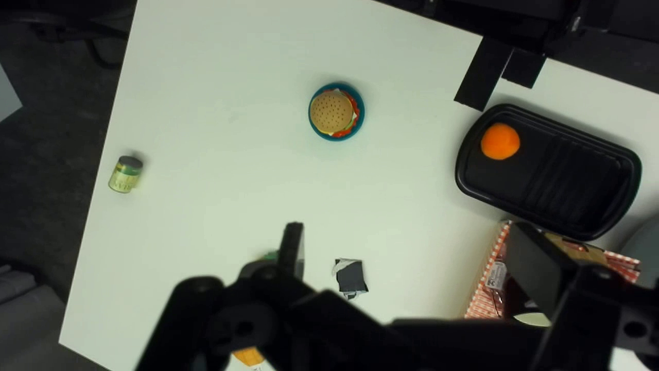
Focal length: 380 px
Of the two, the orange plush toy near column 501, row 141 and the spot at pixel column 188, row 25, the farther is the spot at pixel column 188, row 25.
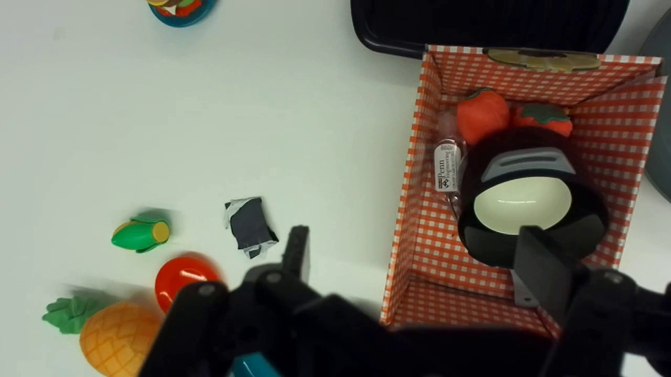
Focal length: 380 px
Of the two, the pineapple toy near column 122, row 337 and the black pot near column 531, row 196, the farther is the pineapple toy.
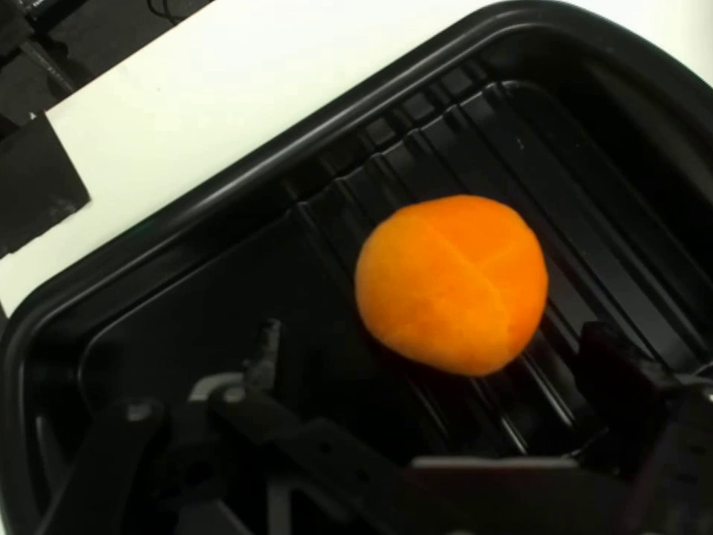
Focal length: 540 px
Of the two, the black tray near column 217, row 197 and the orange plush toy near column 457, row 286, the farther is the black tray.
